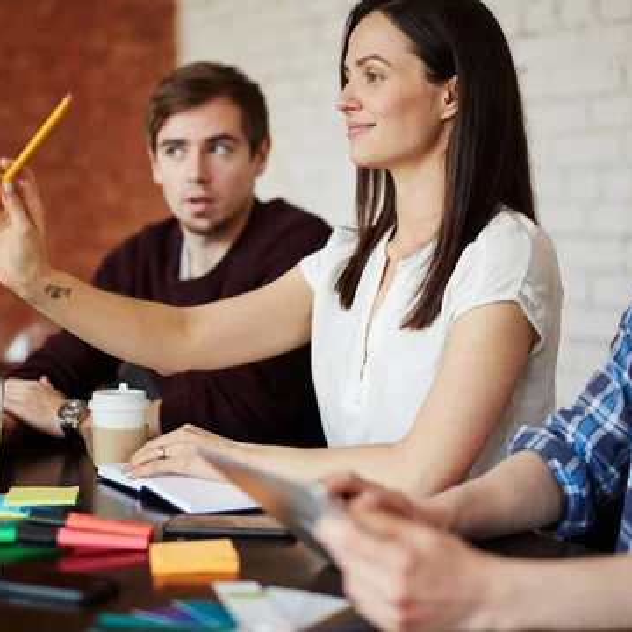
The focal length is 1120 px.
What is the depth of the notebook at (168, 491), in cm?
137.8
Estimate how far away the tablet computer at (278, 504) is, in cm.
101.5
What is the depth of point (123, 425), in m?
1.563
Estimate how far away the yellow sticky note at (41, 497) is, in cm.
137.4
